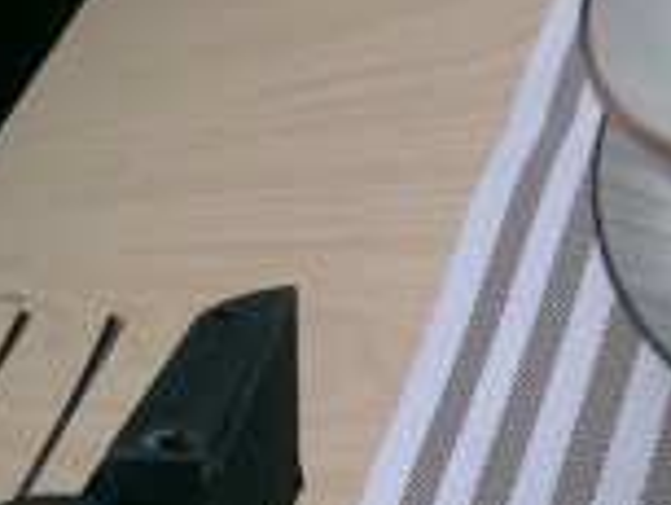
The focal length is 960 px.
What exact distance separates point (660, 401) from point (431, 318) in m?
0.083

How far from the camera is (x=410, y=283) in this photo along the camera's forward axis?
295mm

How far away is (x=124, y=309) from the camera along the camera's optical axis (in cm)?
41.6

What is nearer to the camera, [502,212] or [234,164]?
[502,212]

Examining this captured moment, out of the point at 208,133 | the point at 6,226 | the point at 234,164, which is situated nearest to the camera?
the point at 234,164

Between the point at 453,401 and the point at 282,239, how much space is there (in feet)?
0.416

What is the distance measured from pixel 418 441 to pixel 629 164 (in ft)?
0.304

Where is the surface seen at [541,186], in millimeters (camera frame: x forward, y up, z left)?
(277, 19, -61)

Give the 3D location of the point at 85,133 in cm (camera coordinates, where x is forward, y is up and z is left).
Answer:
(57.9, 6.9, 14.6)

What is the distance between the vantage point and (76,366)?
418 millimetres

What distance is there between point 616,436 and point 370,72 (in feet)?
0.705

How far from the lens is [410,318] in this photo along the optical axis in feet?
0.939

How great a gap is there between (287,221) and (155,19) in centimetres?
29.1

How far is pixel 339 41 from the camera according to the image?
1.388 feet

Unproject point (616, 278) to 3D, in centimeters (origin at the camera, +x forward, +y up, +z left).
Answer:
(19.4, -0.5, -5.9)

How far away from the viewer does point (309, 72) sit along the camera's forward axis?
0.425m

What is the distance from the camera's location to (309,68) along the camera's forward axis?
1.406ft

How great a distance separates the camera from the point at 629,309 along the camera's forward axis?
0.187 metres

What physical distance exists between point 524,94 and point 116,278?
21.7 centimetres

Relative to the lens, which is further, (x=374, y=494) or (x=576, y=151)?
(x=576, y=151)

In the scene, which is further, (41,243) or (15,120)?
(15,120)

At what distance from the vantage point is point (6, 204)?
1.983 ft

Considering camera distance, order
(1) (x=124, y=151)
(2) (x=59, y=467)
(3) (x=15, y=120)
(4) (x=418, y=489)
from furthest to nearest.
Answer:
(3) (x=15, y=120), (1) (x=124, y=151), (2) (x=59, y=467), (4) (x=418, y=489)
